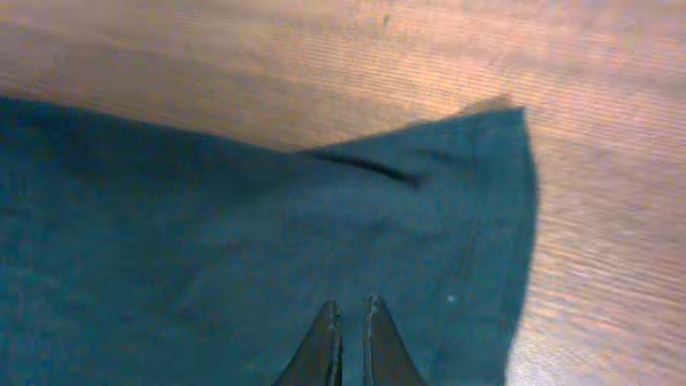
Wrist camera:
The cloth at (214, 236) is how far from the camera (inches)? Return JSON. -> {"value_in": 7.9}
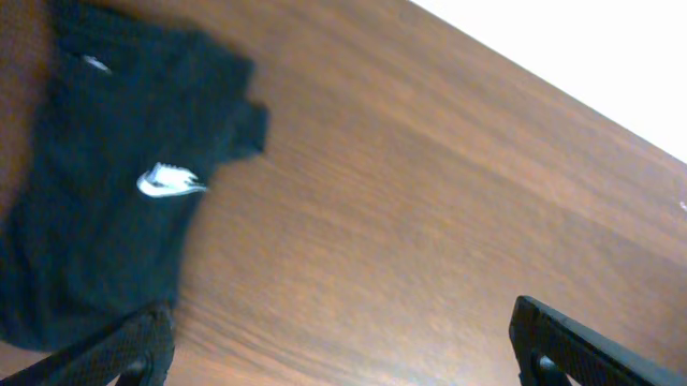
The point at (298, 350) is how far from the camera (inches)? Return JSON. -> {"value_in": 12.5}
